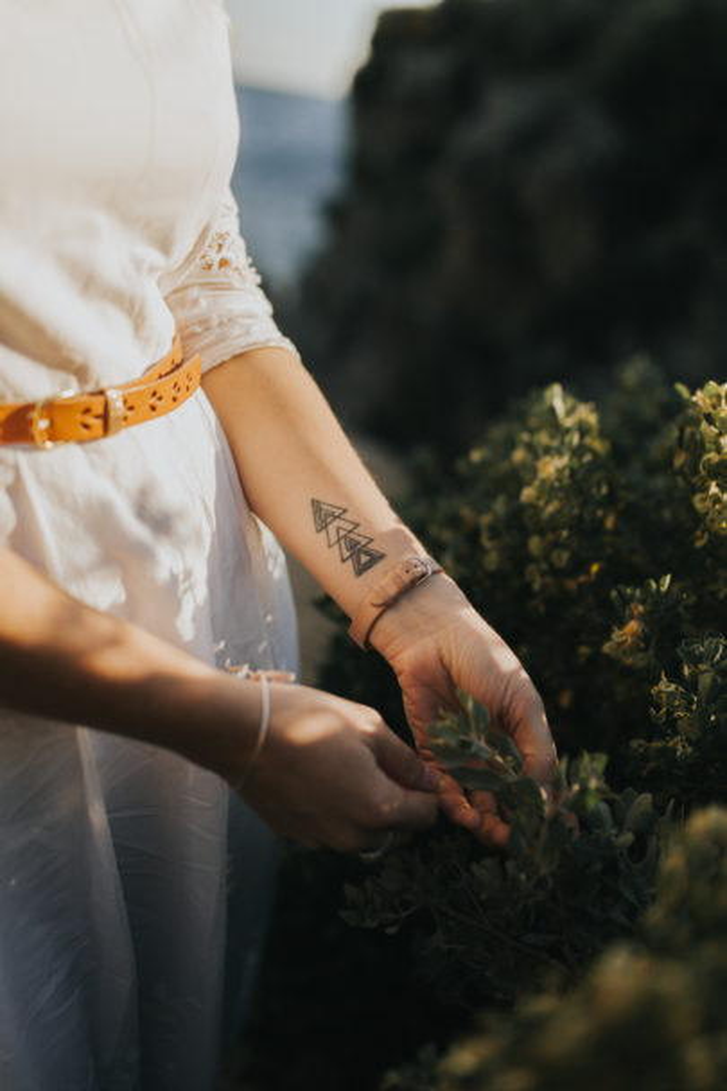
How long does the silver bracelet located at (x=262, y=711) measure from end to end? Roughly is fine.
about 7 centimeters
